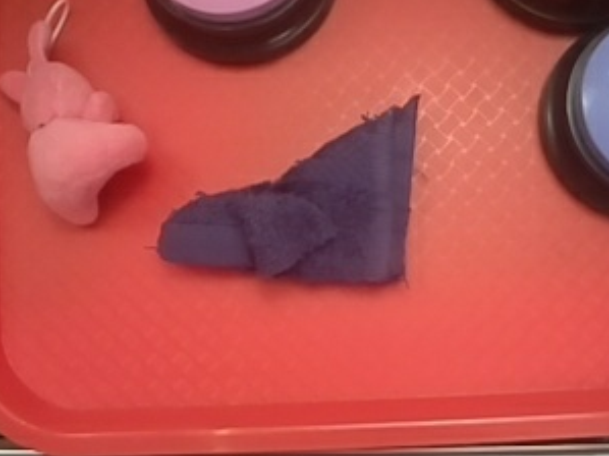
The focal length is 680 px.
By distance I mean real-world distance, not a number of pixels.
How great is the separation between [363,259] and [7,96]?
0.593 ft

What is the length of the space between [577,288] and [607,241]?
2.5cm

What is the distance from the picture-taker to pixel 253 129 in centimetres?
30.9

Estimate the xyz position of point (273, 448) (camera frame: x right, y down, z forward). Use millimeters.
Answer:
(-14, 91, 274)

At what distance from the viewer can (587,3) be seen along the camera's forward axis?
28.1 centimetres

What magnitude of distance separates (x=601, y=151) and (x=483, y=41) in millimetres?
77

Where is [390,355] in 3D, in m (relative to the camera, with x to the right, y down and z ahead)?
(0.036, 0.055, 0.287)

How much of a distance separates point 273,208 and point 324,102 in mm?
54

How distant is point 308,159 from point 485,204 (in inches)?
3.14

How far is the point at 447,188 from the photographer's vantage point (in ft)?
0.970

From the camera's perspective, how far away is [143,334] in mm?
301

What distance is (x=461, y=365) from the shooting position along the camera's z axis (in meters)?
0.283

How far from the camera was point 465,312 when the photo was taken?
0.938 feet

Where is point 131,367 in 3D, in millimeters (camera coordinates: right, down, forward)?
(-76, 61, 299)

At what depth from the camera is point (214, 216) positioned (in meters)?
0.299

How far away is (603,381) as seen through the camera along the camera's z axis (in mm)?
276

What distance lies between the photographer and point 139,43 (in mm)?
322

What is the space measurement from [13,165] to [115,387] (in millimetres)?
112
